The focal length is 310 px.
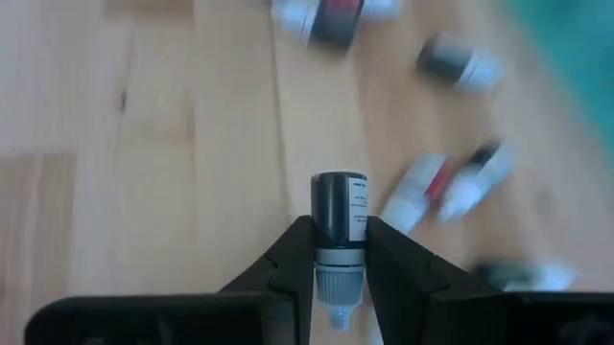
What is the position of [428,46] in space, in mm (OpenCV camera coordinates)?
(68, -73, 176)

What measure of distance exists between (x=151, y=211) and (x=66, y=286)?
0.140 feet

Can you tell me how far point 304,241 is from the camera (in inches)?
3.29

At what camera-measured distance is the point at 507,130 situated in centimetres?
18.5

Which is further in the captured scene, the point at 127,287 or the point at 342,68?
the point at 342,68

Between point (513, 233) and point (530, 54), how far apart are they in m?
0.12

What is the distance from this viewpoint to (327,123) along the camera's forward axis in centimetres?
16.7

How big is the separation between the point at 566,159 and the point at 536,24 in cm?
9.1

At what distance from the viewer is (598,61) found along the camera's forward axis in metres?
0.18

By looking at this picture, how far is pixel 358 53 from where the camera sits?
0.601 ft

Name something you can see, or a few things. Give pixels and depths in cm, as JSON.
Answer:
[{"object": "dark dropper", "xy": [339, 230], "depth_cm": 9.2}]

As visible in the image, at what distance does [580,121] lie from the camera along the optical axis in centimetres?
19.7

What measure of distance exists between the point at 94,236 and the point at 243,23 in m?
0.13

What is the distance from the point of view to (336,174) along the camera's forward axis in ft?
0.31

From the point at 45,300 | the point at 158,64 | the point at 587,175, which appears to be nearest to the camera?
the point at 45,300

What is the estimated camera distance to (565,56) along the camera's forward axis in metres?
0.19

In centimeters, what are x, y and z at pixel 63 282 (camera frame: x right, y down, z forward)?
(-10.0, 4.4, 12.7)
